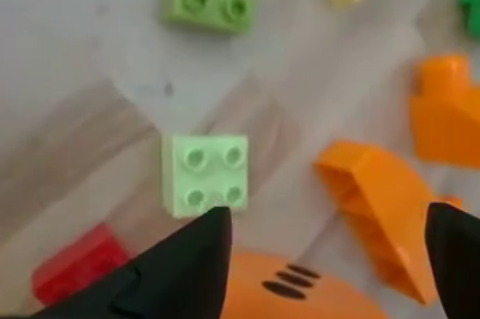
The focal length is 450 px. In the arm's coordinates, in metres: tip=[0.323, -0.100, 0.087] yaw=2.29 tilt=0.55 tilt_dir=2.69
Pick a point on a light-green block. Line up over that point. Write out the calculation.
Light-green block: at (206, 174)
Spot straight below the gripper: (215, 167)
Error right in the picture ≈ -0.004 m
Error up in the picture ≈ -0.002 m
Picture right, in the arm's axes = (cos(yaw), sin(yaw)) = (cos(2.29), sin(2.29)) = (-0.659, 0.752)
Picture up, in the arm's axes = (-sin(yaw), cos(yaw)) = (-0.752, -0.659)
Move = error right * picture right + error up * picture up = -0.004 * (-0.659, 0.752) + (-0.002) * (-0.752, -0.659) = (0.004, -0.002) m
New position = tip + move = (0.323, -0.100) + (0.004, -0.002) = (0.327, -0.102) m
Length of the move = sqrt(0.004^2 + (-0.002)^2) = 0.004 m
Lined up before moving (within 0.02 m)? 0.004 < 0.02, so yes
